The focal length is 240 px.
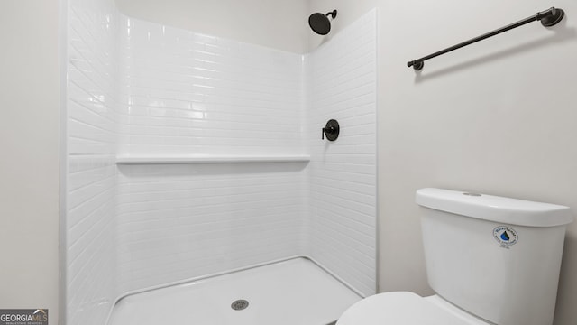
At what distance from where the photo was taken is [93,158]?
95 cm

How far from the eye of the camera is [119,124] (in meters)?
1.38

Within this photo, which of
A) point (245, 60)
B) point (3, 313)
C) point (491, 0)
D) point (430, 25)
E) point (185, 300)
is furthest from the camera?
point (245, 60)

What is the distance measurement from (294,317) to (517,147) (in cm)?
121

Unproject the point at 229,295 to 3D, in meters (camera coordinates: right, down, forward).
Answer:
(-0.35, 0.80, 1.43)

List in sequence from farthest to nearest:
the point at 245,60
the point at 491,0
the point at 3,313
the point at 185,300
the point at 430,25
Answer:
the point at 245,60 > the point at 185,300 > the point at 430,25 > the point at 491,0 > the point at 3,313

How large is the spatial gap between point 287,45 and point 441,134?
1.32 meters

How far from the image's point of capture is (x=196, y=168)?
155 cm

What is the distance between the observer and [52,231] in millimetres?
687

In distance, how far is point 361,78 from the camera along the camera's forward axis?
4.48ft

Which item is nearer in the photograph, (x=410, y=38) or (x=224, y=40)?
(x=410, y=38)

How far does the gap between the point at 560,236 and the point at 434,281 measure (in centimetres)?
38

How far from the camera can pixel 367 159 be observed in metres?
1.34

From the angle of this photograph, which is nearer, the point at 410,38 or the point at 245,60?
the point at 410,38

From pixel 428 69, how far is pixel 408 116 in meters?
0.21

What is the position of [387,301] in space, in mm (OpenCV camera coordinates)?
(332, 469, 800)

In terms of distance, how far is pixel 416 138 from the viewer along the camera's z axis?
108 centimetres

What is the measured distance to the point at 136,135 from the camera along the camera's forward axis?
1.42 meters

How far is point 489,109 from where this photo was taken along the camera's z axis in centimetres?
83

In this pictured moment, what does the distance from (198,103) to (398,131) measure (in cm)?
122

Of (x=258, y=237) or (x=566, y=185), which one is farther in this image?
(x=258, y=237)

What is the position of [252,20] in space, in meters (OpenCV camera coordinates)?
(-0.26, -1.02, 1.71)

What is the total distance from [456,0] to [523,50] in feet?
1.11
